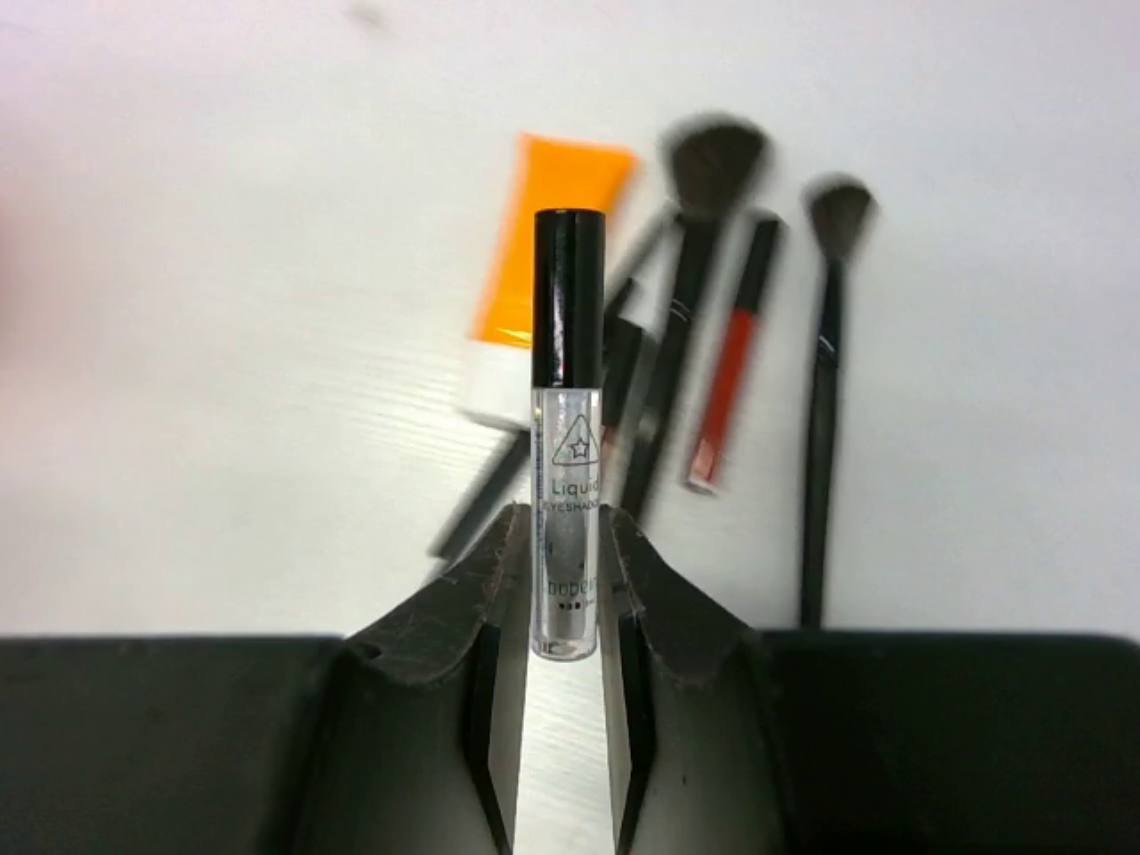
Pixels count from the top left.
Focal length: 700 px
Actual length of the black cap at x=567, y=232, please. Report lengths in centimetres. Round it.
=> ~3 cm.
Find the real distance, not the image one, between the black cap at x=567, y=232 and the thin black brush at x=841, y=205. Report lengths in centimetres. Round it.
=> ~16 cm.
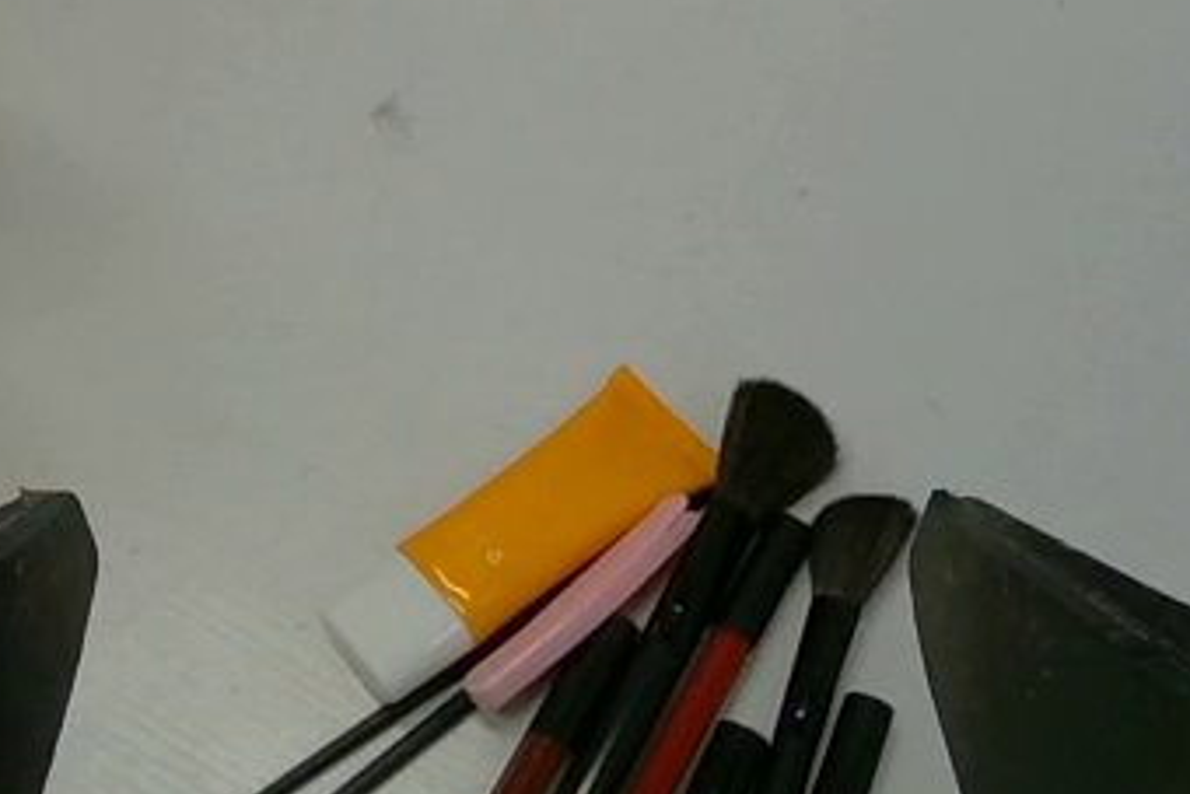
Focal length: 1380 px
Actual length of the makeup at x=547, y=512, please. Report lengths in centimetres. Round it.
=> ~12 cm.
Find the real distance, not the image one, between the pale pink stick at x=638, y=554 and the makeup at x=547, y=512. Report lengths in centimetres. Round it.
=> ~3 cm.
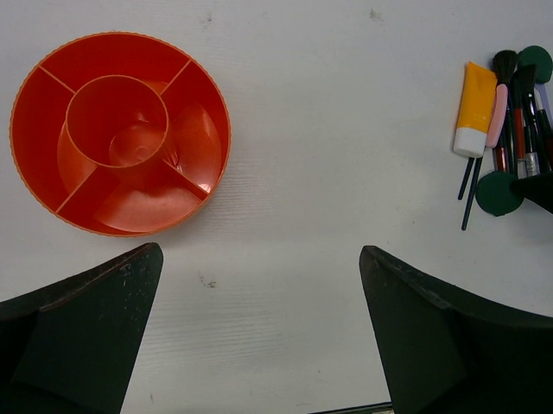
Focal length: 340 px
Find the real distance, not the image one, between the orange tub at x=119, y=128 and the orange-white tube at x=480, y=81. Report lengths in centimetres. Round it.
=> ~41 cm.
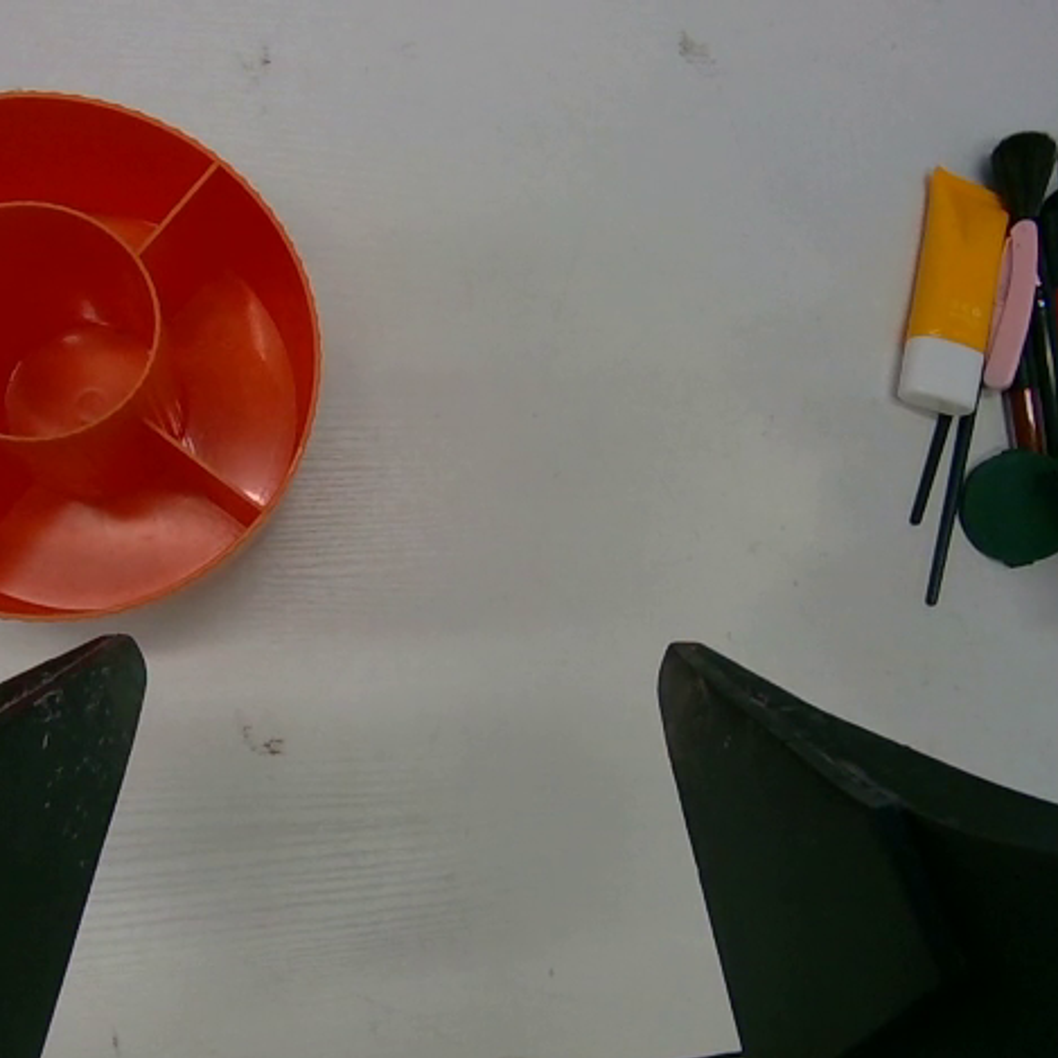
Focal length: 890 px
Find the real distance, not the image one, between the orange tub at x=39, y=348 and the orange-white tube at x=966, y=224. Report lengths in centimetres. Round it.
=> ~40 cm.
